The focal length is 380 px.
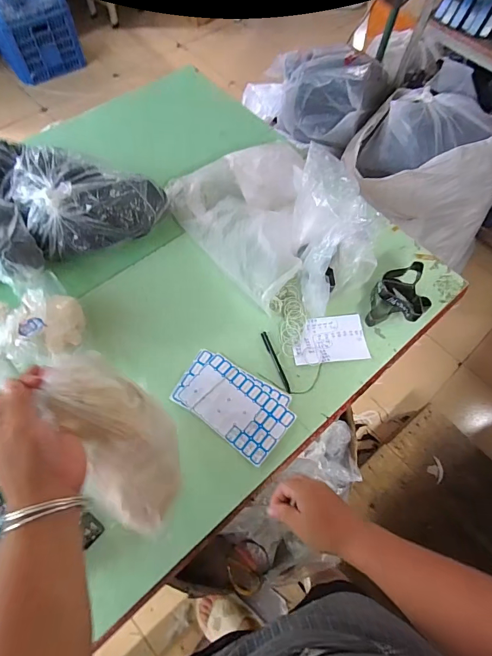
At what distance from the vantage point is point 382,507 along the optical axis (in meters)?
1.204

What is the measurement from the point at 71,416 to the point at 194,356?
38.2cm

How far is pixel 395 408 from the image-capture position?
4.899ft

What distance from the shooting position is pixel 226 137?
1.029 meters

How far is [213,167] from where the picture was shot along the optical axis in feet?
3.026

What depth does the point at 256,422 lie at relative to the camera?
696mm

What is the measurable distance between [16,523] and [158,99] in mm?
1018

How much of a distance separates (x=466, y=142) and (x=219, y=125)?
2.813ft

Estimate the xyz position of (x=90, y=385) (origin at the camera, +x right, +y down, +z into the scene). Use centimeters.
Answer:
(-16.5, 6.2, 40.1)

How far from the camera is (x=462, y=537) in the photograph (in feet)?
4.061

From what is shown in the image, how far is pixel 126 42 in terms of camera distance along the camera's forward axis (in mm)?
2221

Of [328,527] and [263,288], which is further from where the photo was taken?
[263,288]

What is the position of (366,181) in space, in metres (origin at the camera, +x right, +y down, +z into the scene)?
(0.438, -0.531, 1.364)

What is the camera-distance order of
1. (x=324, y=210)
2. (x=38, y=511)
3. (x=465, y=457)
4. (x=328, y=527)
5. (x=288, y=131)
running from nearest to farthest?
(x=38, y=511)
(x=328, y=527)
(x=324, y=210)
(x=465, y=457)
(x=288, y=131)

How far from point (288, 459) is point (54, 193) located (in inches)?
26.03

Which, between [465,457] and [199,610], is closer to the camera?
[199,610]

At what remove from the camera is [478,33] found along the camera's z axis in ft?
4.000

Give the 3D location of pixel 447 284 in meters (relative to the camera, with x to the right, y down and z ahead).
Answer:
(0.452, -0.098, 0.845)

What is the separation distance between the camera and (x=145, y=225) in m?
0.822

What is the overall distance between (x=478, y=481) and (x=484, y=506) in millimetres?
86

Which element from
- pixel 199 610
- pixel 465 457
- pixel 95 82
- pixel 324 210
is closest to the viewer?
pixel 324 210

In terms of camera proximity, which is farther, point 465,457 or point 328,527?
point 465,457

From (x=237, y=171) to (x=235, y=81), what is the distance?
163.5 cm
